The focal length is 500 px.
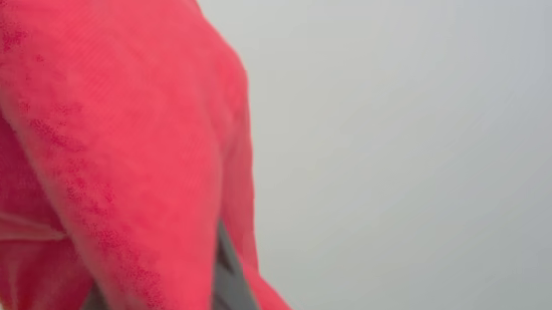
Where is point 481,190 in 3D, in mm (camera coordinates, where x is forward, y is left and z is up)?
(534, -200, -35)

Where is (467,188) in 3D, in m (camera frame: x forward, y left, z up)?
(0.537, -0.188, -0.034)

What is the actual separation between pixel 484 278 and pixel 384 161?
0.168m

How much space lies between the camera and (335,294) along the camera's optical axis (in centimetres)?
63.1

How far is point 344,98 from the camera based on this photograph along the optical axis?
53.1cm

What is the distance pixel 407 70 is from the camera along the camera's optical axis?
505mm

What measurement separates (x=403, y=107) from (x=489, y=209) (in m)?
0.135

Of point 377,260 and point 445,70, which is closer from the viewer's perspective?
point 445,70

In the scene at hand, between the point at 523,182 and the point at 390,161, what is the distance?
121 millimetres

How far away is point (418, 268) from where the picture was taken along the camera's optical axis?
0.588 metres

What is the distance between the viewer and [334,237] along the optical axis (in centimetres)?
60.0

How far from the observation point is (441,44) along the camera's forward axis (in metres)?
0.490

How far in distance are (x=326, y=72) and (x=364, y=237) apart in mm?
196

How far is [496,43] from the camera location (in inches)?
18.84

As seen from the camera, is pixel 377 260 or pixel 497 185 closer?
pixel 497 185

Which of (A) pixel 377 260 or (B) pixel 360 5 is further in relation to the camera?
(A) pixel 377 260

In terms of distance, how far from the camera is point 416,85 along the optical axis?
509mm

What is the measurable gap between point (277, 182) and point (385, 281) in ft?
0.565

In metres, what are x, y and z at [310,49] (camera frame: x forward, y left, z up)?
(0.520, -0.033, 0.107)

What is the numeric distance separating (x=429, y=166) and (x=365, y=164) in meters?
0.061

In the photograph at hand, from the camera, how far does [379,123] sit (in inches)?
20.97
